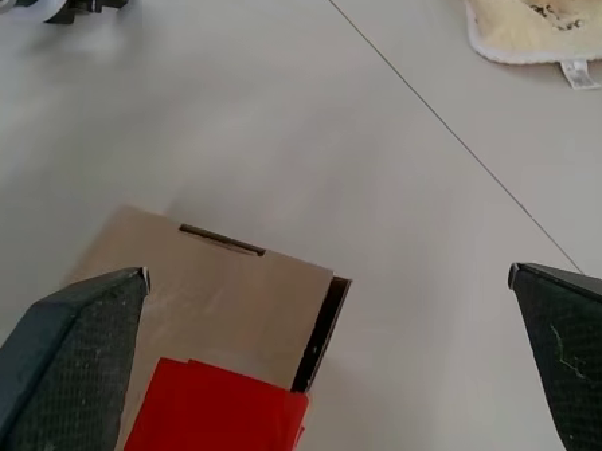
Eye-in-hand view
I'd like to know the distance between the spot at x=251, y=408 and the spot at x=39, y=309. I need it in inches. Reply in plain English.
The distance separating the spot at x=251, y=408 and the spot at x=39, y=309 is roughly 3.6 inches.
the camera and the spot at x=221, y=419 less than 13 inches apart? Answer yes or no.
Yes.
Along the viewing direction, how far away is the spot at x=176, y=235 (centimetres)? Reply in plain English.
The distance from the camera to the spot at x=176, y=235 is 20.3 centimetres.
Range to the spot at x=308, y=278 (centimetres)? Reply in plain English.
From the viewpoint of this photo, the spot at x=308, y=278 is 19.3 centimetres away.
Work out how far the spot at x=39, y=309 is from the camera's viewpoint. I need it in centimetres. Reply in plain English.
The range from the camera to the spot at x=39, y=309 is 7.5 centimetres.
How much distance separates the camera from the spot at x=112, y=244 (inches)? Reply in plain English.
Along the camera's viewing axis, the spot at x=112, y=244 is 7.8 inches out.
